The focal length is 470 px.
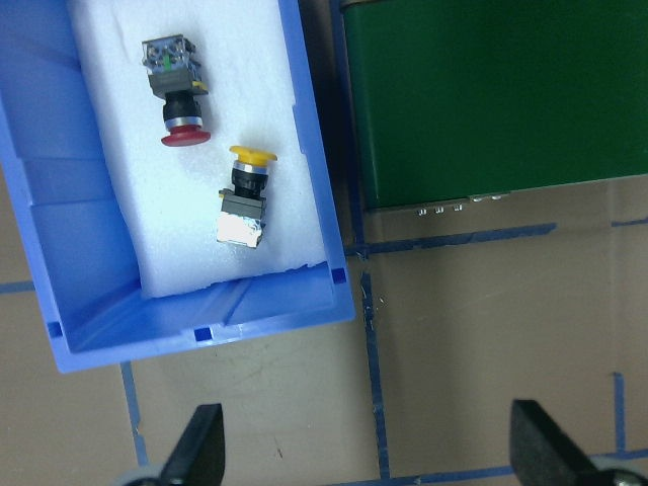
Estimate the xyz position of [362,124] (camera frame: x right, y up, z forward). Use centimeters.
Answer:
(2.8, 9.3, 36.2)

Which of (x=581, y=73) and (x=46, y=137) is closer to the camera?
(x=46, y=137)

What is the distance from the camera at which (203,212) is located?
15.92 inches

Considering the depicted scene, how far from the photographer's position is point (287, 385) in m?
0.462

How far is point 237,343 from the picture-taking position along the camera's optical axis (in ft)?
1.497

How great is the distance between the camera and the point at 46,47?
13.65 inches

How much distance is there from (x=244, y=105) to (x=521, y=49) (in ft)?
0.727

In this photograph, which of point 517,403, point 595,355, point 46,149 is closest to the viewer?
point 517,403

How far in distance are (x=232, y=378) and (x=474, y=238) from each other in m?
0.270

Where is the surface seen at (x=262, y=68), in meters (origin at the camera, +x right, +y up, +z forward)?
(-0.053, 0.147, 0.390)

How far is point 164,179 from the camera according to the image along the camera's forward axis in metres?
0.401

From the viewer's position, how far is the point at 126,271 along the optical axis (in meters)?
0.405

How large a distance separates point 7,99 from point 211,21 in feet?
0.548

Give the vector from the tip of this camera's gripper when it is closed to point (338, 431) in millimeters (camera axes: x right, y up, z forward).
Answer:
(0, -129, 309)

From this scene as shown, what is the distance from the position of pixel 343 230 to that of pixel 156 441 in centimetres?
28.3

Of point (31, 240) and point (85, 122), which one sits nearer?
point (31, 240)

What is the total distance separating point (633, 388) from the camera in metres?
0.466

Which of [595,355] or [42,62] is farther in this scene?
[595,355]

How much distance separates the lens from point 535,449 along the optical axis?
0.128 metres

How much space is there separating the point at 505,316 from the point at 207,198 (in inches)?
11.85

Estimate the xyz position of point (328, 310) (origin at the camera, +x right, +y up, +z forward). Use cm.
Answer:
(0.1, -4.3, 30.7)

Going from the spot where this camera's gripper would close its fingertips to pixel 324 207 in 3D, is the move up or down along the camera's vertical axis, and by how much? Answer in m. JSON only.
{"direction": "up", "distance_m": 0.082}

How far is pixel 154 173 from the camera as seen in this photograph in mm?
400

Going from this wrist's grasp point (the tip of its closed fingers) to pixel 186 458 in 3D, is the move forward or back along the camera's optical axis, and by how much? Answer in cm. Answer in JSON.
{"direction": "back", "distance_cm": 4.7}

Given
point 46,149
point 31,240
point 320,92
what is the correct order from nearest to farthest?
point 31,240, point 46,149, point 320,92

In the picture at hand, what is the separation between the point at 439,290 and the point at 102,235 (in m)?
0.302

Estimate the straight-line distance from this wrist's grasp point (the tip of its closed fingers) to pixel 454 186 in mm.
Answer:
243
